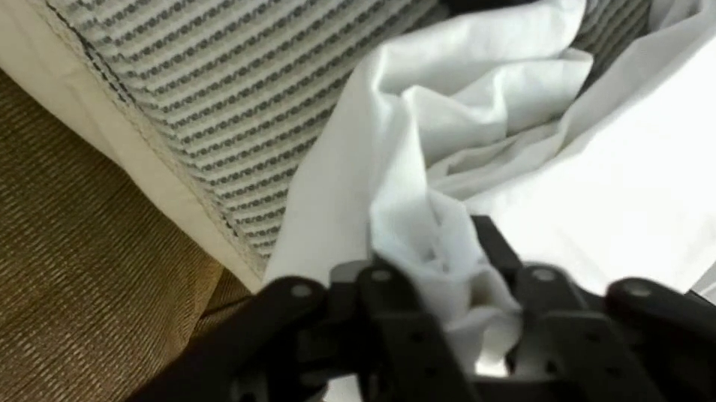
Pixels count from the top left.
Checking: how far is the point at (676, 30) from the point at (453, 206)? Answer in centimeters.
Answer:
12.0 cm
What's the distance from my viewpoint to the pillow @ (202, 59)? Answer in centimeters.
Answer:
18.1 cm
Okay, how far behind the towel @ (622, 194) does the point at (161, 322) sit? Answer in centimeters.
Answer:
17.2 cm
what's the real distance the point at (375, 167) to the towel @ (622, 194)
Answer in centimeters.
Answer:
10.1 cm
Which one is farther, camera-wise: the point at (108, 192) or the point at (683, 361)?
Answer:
the point at (108, 192)
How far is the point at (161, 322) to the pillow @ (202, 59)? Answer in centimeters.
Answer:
24.3 cm
